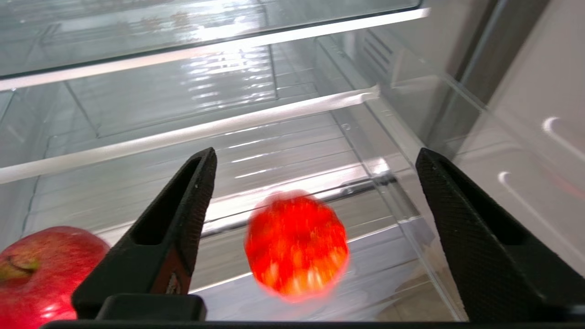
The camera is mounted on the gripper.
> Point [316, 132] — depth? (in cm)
Looks like 36.6 centimetres.
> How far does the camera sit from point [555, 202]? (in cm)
Roughly 19.3 centimetres from the viewpoint.
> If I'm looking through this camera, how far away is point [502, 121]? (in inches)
The depth is 8.4 inches.
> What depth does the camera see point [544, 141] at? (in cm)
Somewhere near 18.8 centimetres.
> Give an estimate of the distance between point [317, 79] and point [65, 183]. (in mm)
The distance is about 311 millimetres.
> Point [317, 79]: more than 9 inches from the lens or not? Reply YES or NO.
YES
